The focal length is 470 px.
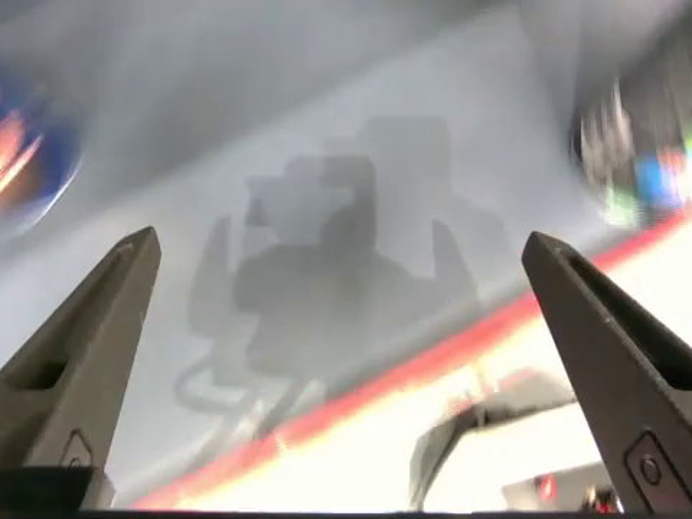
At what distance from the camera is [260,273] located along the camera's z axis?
0.760 ft

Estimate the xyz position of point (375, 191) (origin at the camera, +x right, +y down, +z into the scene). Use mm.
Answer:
(15, -34, 240)

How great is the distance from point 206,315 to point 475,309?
0.129m

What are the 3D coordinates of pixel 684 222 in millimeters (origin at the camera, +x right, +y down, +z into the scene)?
(160, -17, 235)

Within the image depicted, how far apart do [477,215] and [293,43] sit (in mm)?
139

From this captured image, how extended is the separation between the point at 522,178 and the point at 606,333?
15.6 centimetres

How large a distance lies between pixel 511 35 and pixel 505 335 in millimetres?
158

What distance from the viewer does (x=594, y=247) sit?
229mm

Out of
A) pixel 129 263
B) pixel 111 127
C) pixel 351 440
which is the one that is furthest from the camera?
pixel 111 127

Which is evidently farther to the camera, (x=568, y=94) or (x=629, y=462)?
(x=568, y=94)

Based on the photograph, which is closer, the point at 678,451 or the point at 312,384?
the point at 678,451

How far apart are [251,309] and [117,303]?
0.133 meters

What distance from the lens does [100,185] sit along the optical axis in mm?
248

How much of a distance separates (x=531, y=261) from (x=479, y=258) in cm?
10.3

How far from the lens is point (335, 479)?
0.215m

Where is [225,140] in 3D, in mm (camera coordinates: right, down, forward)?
(-65, -64, 250)

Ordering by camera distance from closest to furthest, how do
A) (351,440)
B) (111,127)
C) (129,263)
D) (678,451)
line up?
(678,451), (129,263), (351,440), (111,127)

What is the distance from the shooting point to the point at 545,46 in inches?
9.99

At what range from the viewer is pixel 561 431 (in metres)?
0.220

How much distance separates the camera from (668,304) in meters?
0.232

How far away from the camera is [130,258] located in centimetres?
10.6

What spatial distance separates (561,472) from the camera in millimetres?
218

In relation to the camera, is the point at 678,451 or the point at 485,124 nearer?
the point at 678,451
